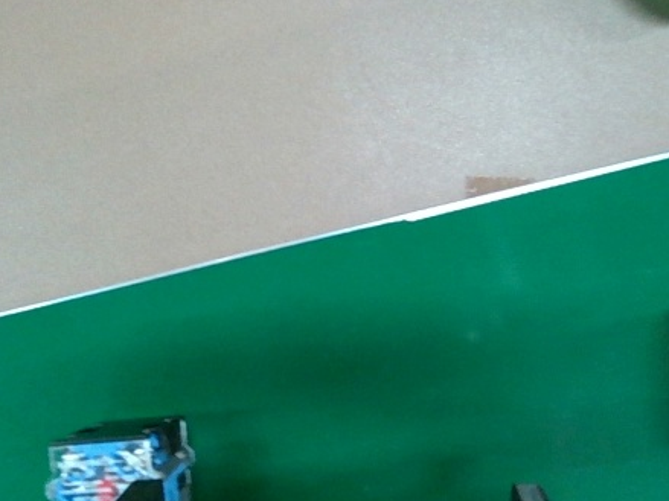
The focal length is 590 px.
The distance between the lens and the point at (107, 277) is 28.7 cm.
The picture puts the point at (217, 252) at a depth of 27.8 cm.
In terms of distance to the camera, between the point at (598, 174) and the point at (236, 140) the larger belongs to the point at (236, 140).
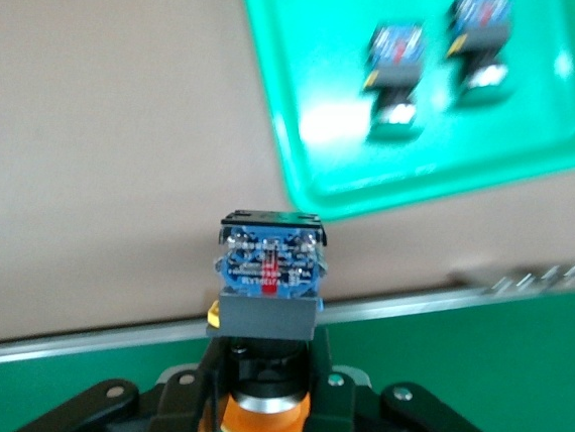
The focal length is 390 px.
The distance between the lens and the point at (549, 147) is 29.2 cm.
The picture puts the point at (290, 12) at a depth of 29.7 cm.
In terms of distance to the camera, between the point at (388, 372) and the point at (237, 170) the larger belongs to the point at (237, 170).
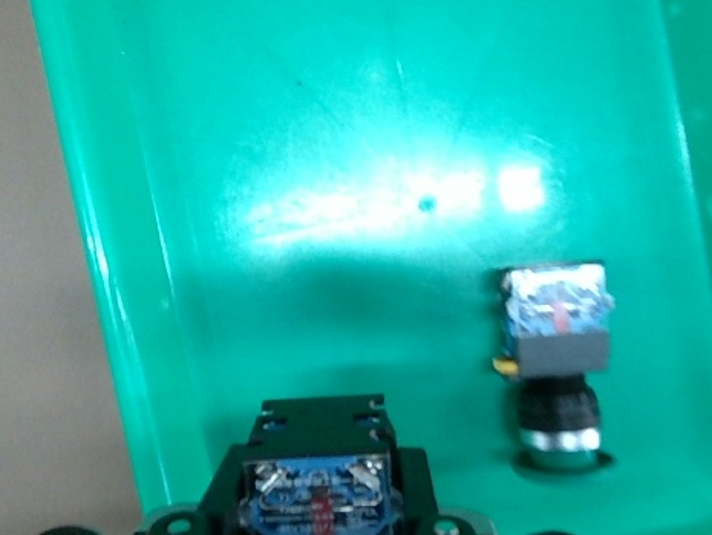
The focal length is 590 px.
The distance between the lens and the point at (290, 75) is 23.3 cm.
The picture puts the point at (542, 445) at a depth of 20.8 cm.
